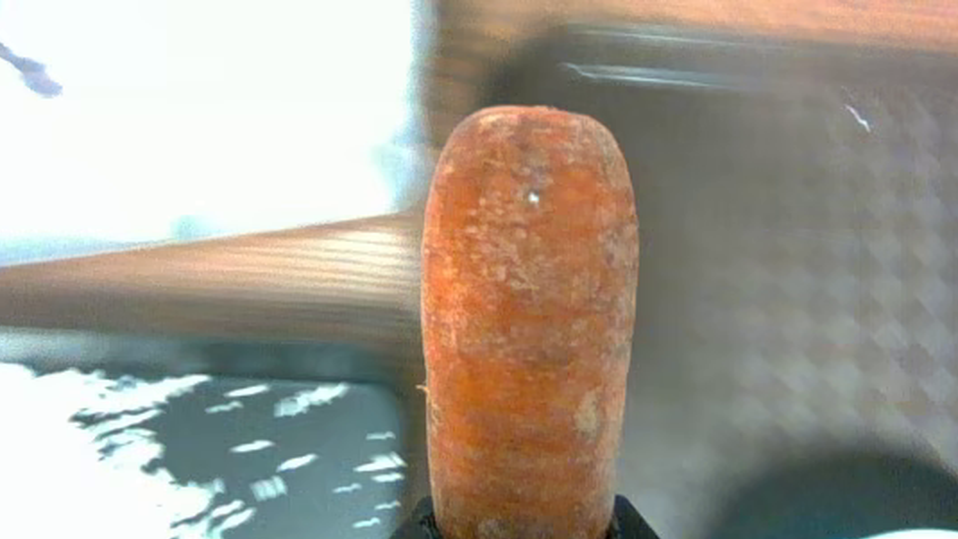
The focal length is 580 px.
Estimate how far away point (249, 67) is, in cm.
24.2
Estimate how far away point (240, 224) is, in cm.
23.1
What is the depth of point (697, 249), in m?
0.229
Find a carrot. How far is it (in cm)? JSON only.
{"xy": [532, 222], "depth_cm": 6.3}
